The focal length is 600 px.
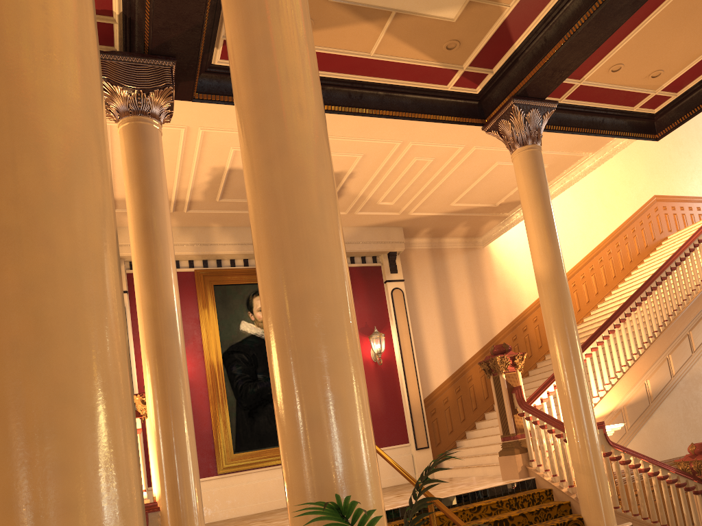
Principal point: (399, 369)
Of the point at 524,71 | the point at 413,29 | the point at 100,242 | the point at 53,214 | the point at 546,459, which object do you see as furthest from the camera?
the point at 546,459

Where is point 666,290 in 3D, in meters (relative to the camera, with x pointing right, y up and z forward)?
(4.20, 1.23, 9.38)

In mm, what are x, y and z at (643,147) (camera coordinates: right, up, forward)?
(6315, 5777, 15532)

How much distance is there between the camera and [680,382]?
9.20 metres

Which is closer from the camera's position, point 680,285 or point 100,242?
point 100,242

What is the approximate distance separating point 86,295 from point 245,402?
9.12 meters

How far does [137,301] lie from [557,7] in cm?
486

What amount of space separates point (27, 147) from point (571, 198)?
14.4 metres

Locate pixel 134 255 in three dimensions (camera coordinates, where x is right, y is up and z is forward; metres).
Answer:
(-2.26, 0.96, 5.07)

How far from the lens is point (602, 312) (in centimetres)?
1304

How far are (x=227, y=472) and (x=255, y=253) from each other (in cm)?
799

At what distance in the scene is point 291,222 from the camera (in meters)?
2.15

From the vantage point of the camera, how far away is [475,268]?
41.6ft

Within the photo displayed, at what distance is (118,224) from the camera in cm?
926

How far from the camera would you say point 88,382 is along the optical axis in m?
1.06

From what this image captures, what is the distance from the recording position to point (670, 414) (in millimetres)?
8997

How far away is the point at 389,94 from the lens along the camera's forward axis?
6.77 meters

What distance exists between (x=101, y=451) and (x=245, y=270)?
974cm

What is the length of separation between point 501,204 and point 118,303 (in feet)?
35.0

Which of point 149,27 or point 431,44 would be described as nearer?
point 149,27

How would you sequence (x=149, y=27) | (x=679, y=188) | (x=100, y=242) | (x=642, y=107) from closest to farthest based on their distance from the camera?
1. (x=100, y=242)
2. (x=149, y=27)
3. (x=642, y=107)
4. (x=679, y=188)

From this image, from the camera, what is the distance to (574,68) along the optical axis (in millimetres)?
6482

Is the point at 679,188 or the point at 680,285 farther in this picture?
the point at 679,188
